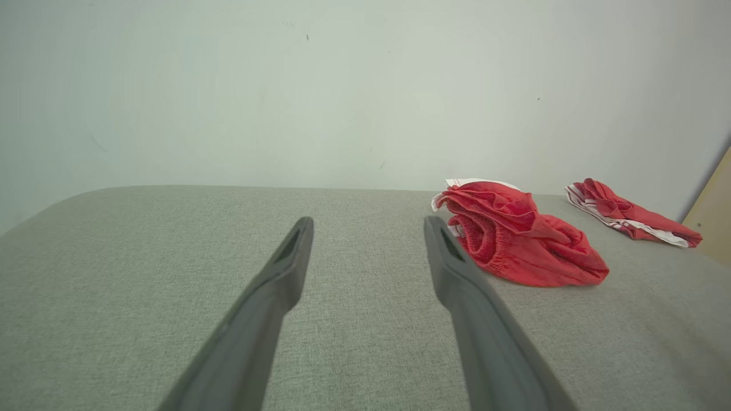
(1) Measure the width of the red fabric at (x=523, y=244) from the image.
A) 0.016 m
B) 0.074 m
C) 0.034 m
Solution: B)
(2) Of the red fabric at (x=523, y=244) and the garment at (x=641, y=223), which sits deeper in the scene?
A) the garment
B) the red fabric
Solution: A)
(3) How far does the red fabric at (x=523, y=244) extend at its longest?
A) 0.169 m
B) 0.570 m
C) 0.310 m
D) 1.046 m
Solution: A)
